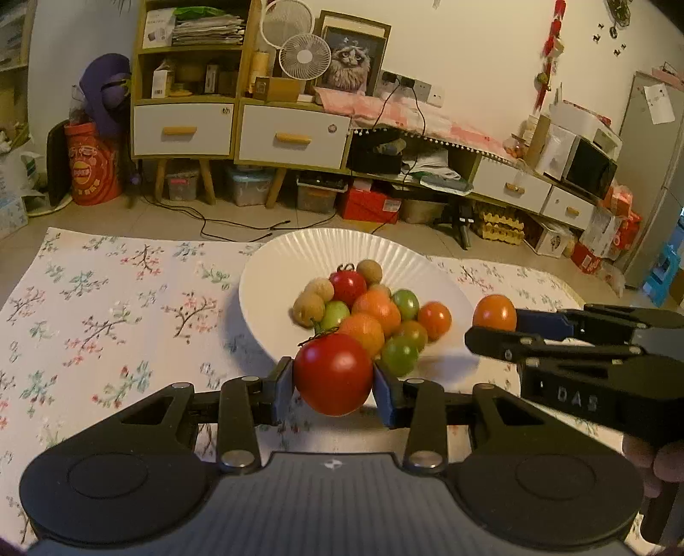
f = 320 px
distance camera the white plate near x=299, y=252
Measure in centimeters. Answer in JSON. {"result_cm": 30.0}
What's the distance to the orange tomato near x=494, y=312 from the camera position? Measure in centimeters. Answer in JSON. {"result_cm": 18.3}
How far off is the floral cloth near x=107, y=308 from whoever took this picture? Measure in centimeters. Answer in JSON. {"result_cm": 23.6}
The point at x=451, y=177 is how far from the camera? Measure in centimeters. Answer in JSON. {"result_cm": 111.9}
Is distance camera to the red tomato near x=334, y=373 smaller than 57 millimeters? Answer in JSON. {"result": false}
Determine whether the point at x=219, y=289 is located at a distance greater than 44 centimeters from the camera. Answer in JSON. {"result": false}
